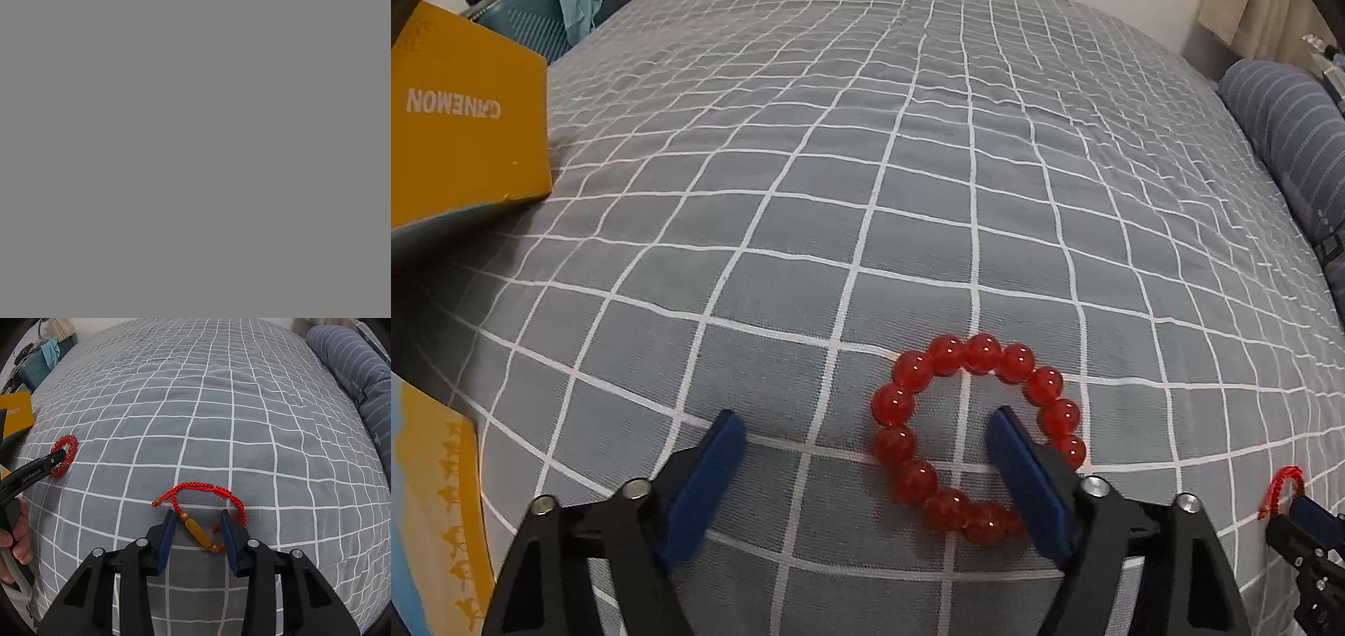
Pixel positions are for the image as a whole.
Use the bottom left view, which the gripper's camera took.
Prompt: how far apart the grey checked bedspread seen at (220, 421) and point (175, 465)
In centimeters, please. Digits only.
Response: 8.0

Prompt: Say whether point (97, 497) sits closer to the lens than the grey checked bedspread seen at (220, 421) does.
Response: yes

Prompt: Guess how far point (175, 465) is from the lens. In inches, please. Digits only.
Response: 5.6

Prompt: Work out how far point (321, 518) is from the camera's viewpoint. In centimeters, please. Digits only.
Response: 12.0

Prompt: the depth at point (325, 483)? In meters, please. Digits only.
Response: 0.137

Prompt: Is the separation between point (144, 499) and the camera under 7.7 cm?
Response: no

